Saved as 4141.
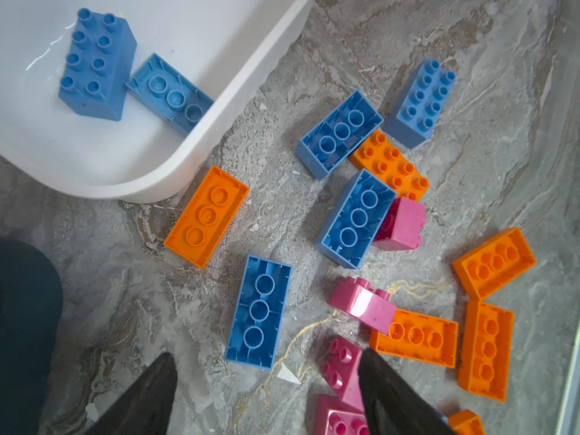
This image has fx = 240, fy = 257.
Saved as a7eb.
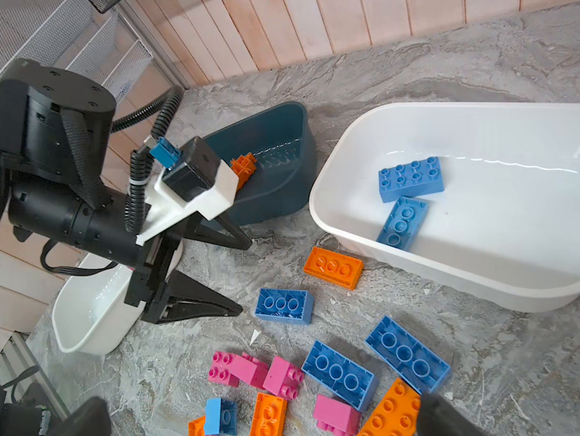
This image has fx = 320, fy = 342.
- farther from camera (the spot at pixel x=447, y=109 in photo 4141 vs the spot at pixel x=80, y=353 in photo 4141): spot at pixel x=447, y=109 in photo 4141
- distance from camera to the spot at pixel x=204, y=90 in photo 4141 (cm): 19.2
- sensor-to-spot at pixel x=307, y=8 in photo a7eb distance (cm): 60.8
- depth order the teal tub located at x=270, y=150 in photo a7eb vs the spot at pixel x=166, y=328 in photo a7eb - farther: teal tub located at x=270, y=150 in photo a7eb
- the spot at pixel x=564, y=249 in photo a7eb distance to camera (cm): 28.9
